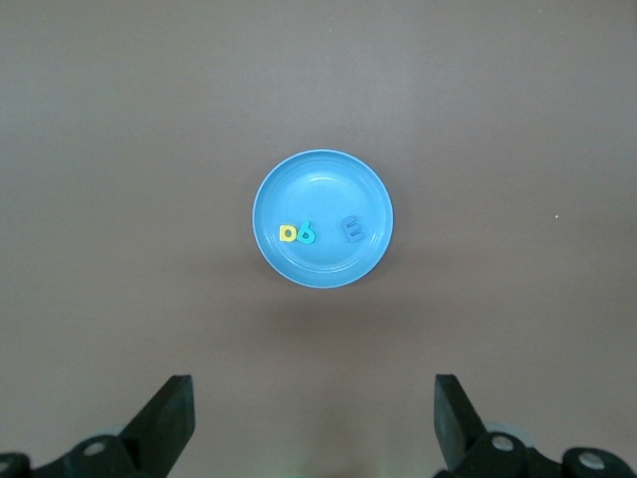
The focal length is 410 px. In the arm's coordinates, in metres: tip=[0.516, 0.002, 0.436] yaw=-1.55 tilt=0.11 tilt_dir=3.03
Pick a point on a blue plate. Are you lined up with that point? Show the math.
Blue plate: at (322, 205)
Where the gripper would land: (338, 212)
Error right in the image: about -0.023 m
Error up in the image: about 0.010 m
Image right, in the arm's axes = (cos(yaw), sin(yaw)) = (cos(-1.55), sin(-1.55)) = (0.021, -1.000)
Image up, in the arm's axes = (-sin(yaw), cos(yaw)) = (1.000, 0.021)
Move = error right * image right + error up * image up = -0.023 * (0.021, -1.000) + 0.010 * (1.000, 0.021) = (0.010, 0.023) m
Goal = tip + move = (0.516, 0.002) + (0.010, 0.023) = (0.526, 0.025) m
Length of the move = sqrt(0.010^2 + 0.023^2) = 0.025 m
Lined up (within 0.02 m)? 0.025 >= 0.02, so no
